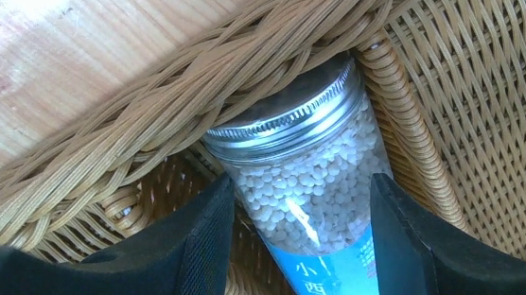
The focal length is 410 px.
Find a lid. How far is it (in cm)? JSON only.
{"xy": [290, 119], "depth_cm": 11.8}
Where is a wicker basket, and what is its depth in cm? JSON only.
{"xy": [499, 1], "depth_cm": 18.1}
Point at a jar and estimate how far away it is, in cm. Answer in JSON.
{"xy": [299, 147], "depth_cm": 12.4}
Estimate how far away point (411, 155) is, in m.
0.15
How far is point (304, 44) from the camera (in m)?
0.11
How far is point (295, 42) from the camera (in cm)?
10.5
